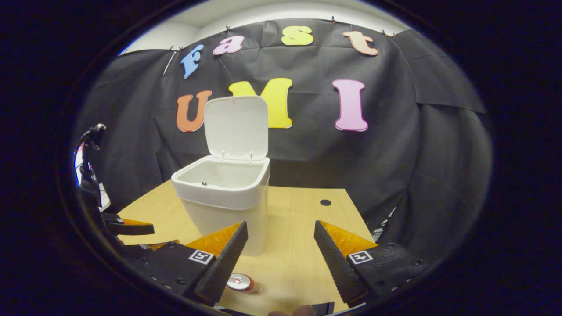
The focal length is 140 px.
| farther-by the spot at (284, 122) vs the spot at (185, 243) (m) | 0.34 |
| farther-by the spot at (288, 111) vs the spot at (248, 162) (m) | 0.26 |
| farther-by the spot at (210, 71) vs the spot at (260, 186) (m) | 0.36 |
| distance from camera to the spot at (299, 242) (m) | 0.40 |
| distance between the spot at (185, 243) and the spot at (299, 242) (m) | 0.41 |
